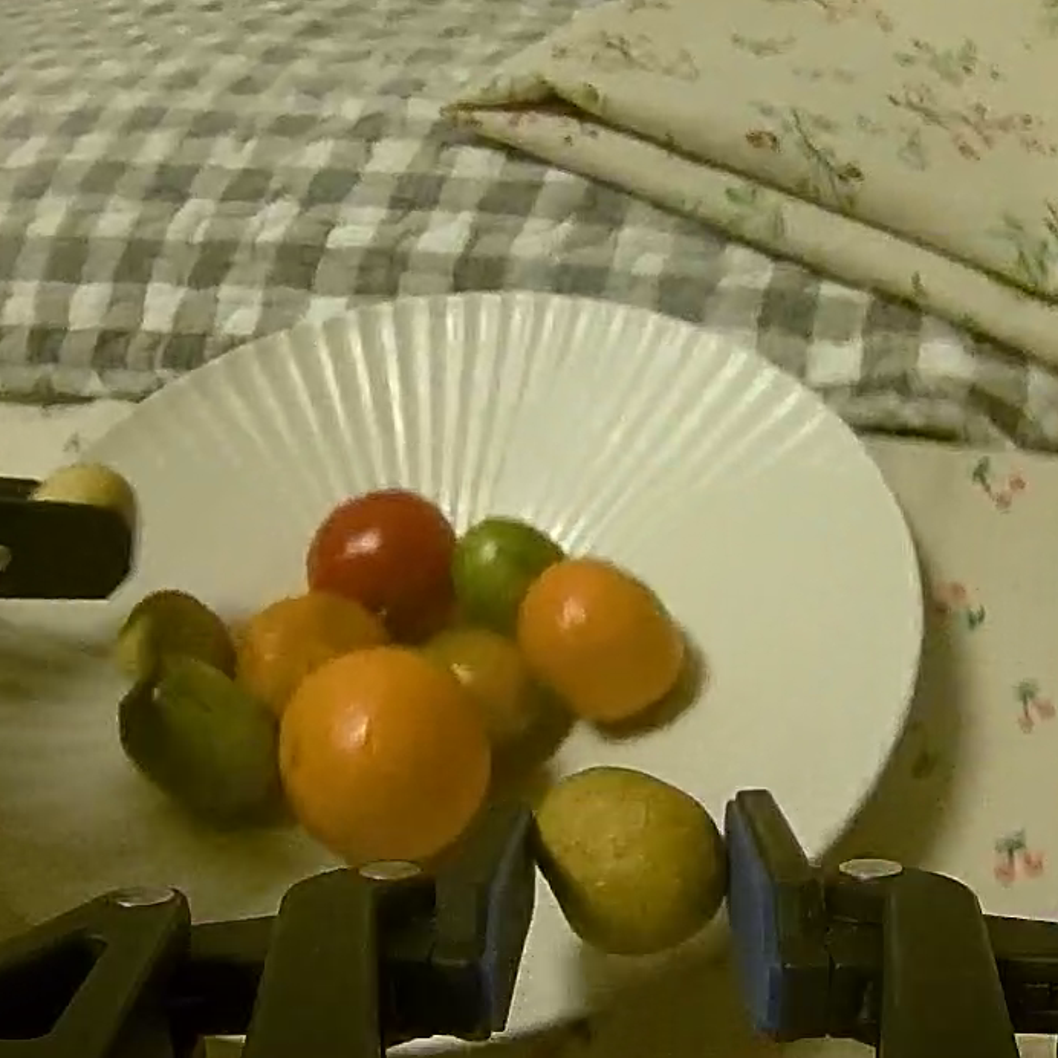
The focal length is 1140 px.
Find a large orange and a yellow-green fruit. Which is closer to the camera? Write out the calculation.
Large orange: pixel (389, 762), depth ≈ 19.4 cm
Yellow-green fruit: pixel (627, 844), depth ≈ 12.7 cm
Depths: 12.7 < 19.4
Closer to the camera: yellow-green fruit
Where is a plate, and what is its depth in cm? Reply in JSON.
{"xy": [652, 445], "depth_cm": 27.9}
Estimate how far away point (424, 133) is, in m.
0.361
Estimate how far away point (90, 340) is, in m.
0.340
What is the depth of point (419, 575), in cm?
25.2
